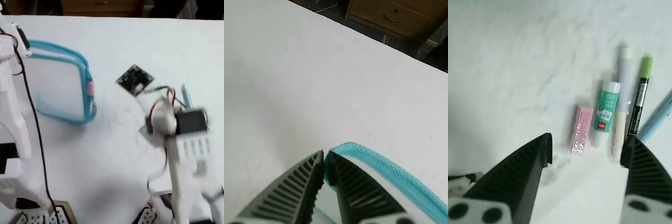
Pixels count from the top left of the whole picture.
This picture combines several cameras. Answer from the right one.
The estimated depth of the blue pen at x=669, y=105 from the camera is 26.7 centimetres.
distance from the pink eraser at x=581, y=129 to the blue pen at x=669, y=105 is roughly 11.9 centimetres
The pink eraser at x=581, y=129 has a depth from the camera of 25.4 centimetres.
Straight-line distance, the green marker at x=640, y=95 to the pale pen at x=623, y=88: 2.3 centimetres.
In camera coordinates, the surface at x=473, y=162 has a depth of 25.1 centimetres.
